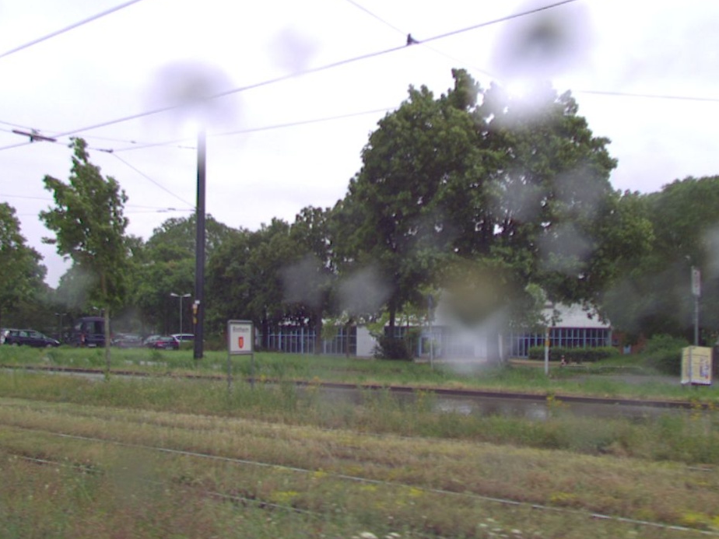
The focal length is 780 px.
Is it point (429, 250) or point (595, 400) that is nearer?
point (595, 400)

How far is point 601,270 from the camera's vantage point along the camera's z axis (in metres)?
36.1

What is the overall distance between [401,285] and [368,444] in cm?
2622

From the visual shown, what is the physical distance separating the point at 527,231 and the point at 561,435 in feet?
66.1

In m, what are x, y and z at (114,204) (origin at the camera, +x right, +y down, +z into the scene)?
(-6.32, -1.63, 20.06)

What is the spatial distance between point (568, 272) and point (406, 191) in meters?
7.30

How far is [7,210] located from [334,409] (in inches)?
592

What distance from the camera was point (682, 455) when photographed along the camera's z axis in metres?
9.58

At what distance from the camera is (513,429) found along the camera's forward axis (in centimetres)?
1106

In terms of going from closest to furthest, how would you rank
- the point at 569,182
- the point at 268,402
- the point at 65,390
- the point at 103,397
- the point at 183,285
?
the point at 268,402, the point at 103,397, the point at 65,390, the point at 569,182, the point at 183,285

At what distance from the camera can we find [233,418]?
1386cm

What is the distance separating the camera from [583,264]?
95.5 ft

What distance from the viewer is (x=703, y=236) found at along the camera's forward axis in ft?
169

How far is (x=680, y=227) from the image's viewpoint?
51.3 m

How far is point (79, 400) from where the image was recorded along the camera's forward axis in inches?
657

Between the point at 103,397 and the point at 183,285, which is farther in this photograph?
the point at 183,285

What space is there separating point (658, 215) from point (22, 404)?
4850 centimetres

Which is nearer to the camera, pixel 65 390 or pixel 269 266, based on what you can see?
pixel 65 390

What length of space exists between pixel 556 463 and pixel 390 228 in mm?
25958

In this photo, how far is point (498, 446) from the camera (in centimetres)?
1038

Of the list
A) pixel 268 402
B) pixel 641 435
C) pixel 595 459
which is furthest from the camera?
pixel 268 402

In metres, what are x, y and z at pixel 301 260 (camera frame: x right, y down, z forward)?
(-3.49, -0.44, 46.70)

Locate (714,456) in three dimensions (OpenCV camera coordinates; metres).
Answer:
(4.19, 2.16, 9.16)
